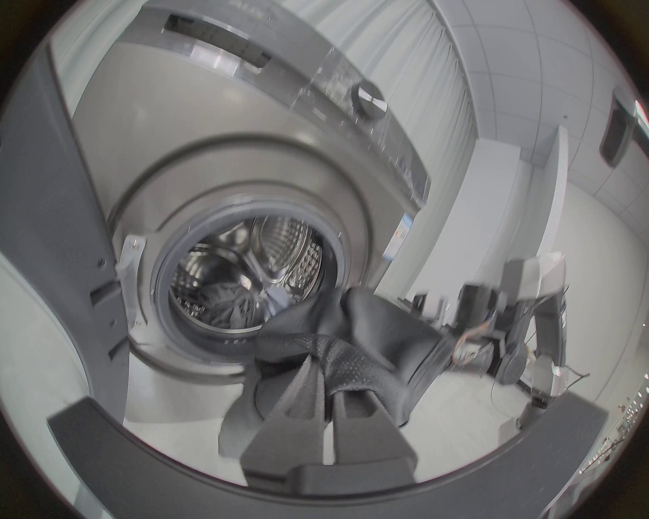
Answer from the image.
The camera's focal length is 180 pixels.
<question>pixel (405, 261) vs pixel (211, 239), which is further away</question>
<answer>pixel (405, 261)</answer>
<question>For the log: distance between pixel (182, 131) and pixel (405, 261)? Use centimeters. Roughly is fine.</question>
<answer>approx. 203 cm</answer>
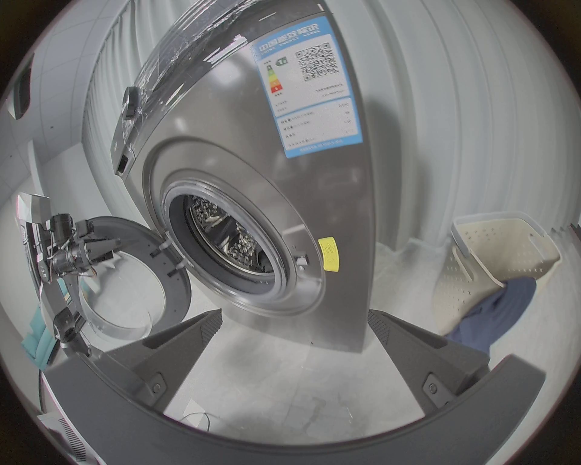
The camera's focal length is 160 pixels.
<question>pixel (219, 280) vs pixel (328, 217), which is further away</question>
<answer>pixel (219, 280)</answer>
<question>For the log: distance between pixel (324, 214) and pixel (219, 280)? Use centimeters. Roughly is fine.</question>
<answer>approx. 38 cm</answer>
